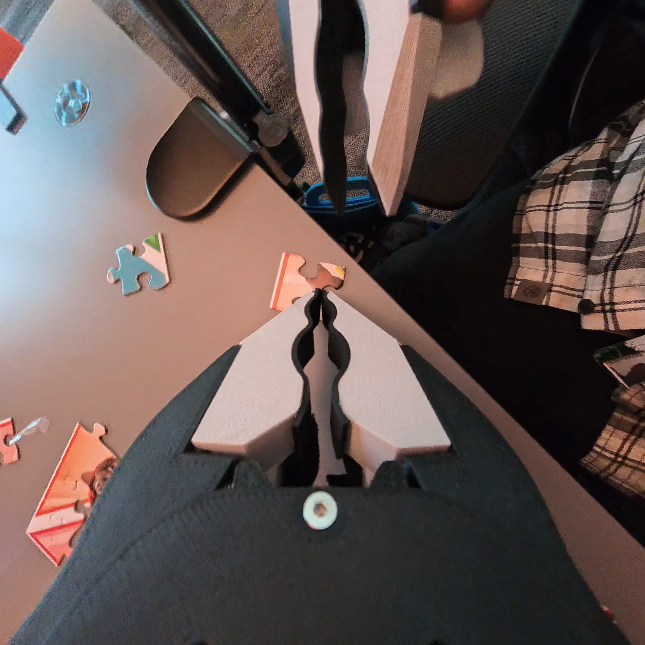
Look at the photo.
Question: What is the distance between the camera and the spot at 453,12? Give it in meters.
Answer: 0.102 m

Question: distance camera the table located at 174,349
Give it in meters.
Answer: 0.178 m

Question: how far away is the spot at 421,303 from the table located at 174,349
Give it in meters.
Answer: 0.230 m

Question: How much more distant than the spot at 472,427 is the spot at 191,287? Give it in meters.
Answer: 0.108 m

